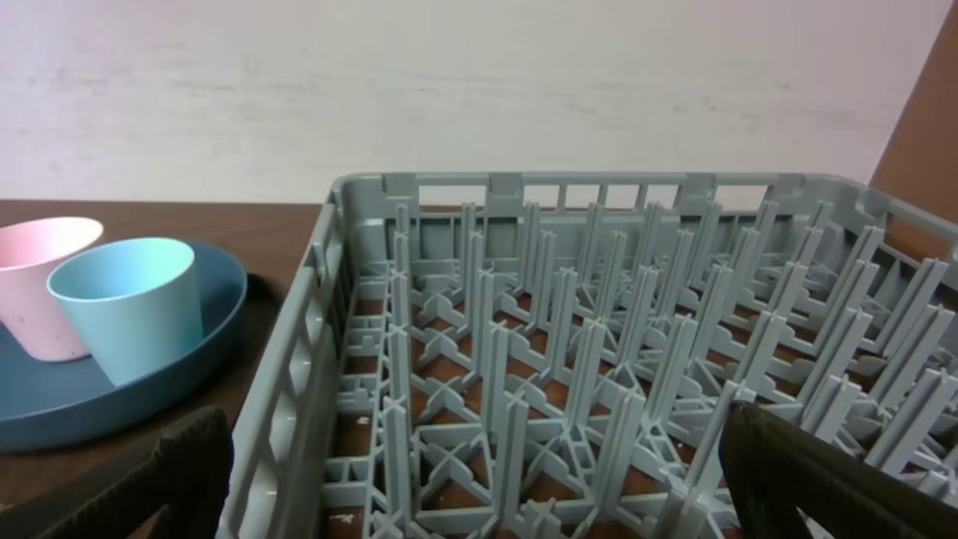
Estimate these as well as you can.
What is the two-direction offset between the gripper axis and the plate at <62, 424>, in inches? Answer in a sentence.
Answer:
The in-plane displacement from the gripper axis to the plate at <62, 424> amounts to 9 inches left and 4 inches down.
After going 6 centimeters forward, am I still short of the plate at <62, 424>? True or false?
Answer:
true
